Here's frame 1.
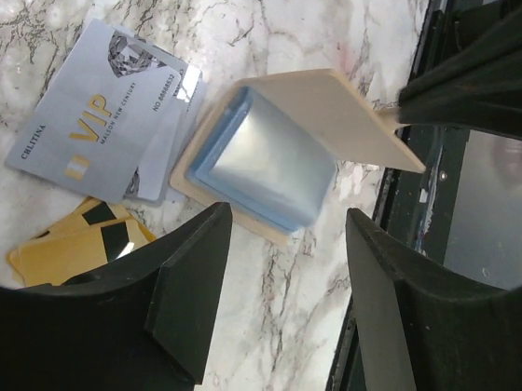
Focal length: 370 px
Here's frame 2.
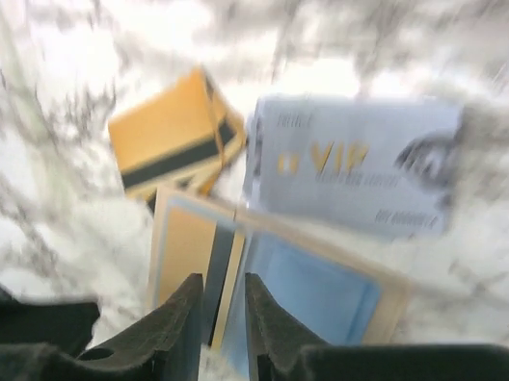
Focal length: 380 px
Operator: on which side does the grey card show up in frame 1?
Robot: Left
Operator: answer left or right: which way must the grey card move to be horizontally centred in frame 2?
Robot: Left
